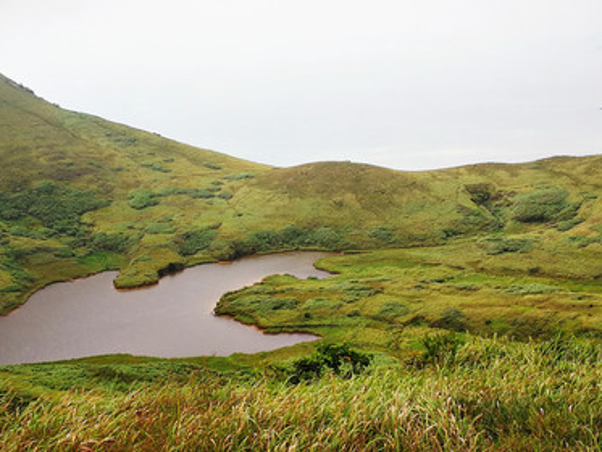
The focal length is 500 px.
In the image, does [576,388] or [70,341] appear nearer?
[576,388]

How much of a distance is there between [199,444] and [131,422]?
4.84 feet

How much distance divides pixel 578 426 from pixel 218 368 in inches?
1851

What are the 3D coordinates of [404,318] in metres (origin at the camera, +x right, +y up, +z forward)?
(14.34, -12.84, 67.75)

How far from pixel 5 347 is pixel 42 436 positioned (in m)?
71.1

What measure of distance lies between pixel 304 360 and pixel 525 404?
2686cm

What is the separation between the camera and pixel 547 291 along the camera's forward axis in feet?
231

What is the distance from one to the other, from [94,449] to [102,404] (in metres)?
2.85

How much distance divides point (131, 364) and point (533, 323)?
4741 centimetres

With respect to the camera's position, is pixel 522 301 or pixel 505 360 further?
pixel 522 301

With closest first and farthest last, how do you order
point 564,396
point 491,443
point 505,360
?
1. point 491,443
2. point 564,396
3. point 505,360

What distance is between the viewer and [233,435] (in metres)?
7.81

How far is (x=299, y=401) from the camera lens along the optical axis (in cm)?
905

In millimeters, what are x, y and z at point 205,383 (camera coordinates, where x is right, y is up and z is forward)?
(-2007, -3391, 10969)

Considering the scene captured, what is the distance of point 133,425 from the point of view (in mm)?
8329

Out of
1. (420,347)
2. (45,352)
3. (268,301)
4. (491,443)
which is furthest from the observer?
(268,301)

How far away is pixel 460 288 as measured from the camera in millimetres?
76724

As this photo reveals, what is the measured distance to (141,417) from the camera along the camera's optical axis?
8.55 metres

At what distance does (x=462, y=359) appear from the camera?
1513cm

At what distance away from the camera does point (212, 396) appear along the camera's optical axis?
392 inches

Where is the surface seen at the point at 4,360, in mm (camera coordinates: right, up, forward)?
(-35997, -16534, 64637)

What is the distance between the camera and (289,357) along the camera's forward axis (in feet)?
186

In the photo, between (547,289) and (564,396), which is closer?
(564,396)
